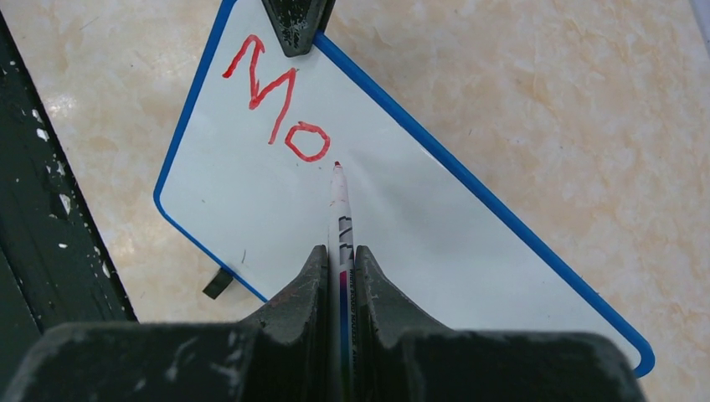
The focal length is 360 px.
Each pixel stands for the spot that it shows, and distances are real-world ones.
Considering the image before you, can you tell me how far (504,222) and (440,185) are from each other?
0.036m

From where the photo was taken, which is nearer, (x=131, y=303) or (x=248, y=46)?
(x=248, y=46)

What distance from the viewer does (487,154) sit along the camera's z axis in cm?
38.1

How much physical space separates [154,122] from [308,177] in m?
0.192

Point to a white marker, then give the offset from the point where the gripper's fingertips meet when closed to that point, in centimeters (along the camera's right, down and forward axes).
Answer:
(341, 213), offset (-0.2, -1.6, -0.1)

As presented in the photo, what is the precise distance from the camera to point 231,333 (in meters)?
0.034

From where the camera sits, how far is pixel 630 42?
422mm

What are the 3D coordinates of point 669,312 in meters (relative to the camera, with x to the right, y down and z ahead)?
(0.368, 0.128, 0.419)

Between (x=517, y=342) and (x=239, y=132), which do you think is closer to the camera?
(x=517, y=342)

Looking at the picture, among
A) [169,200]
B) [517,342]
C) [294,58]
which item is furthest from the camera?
[169,200]

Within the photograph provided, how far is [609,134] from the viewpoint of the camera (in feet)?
1.350

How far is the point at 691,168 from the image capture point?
0.432 m

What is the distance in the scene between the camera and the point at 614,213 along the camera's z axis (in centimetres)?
40.9

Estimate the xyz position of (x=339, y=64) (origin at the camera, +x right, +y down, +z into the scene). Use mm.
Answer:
(-8, -65, 170)

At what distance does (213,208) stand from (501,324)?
0.695ft

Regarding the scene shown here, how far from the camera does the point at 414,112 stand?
367 millimetres

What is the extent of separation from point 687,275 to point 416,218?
1.427ft

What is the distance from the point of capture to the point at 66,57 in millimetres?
309
